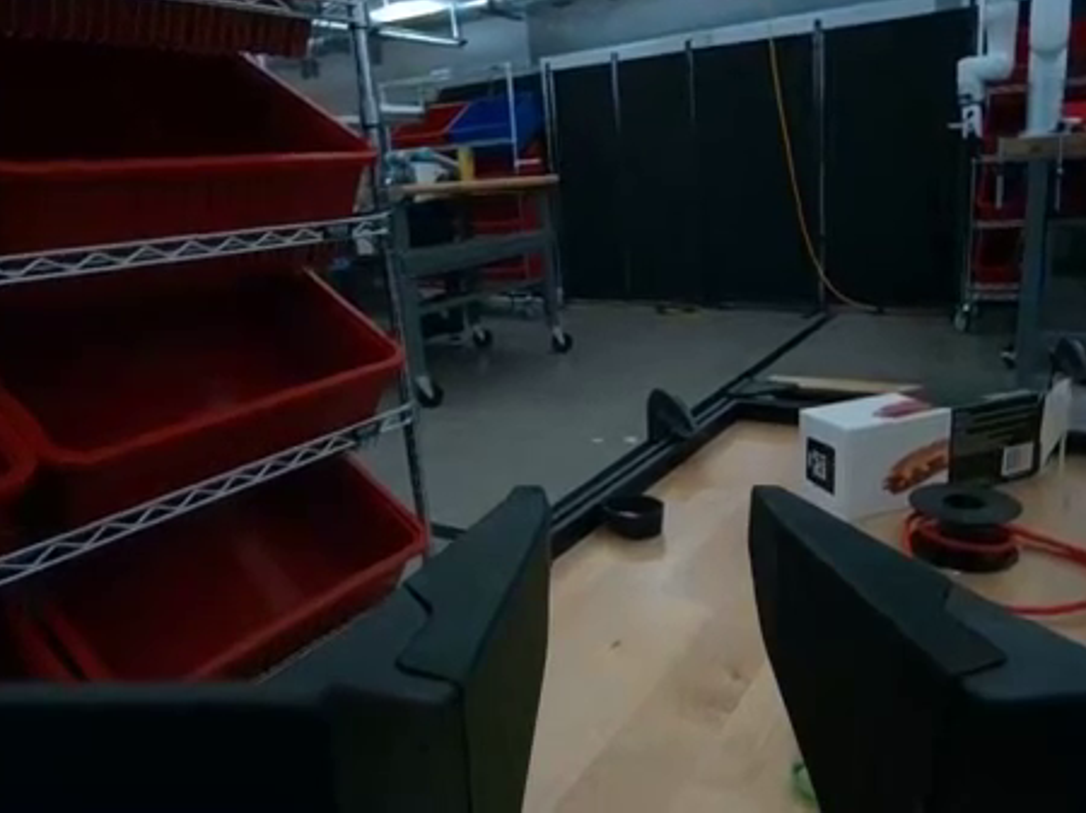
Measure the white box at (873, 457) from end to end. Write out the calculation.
Actual size ≈ 10.6 cm
Edges: (804, 457), (949, 457)
Size in the image = 949 - 804 = 145 px
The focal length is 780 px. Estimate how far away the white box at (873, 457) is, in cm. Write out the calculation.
Depth = focal length * actual size / size in the image = 780 * 10.6 / 145 = 57.0 cm
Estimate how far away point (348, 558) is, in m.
1.352
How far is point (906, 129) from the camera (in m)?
4.064
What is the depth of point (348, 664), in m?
0.061
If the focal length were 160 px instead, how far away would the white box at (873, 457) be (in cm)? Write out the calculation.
Depth = focal length * actual size / size in the image = 160 * 10.6 / 145 = 11.7 cm
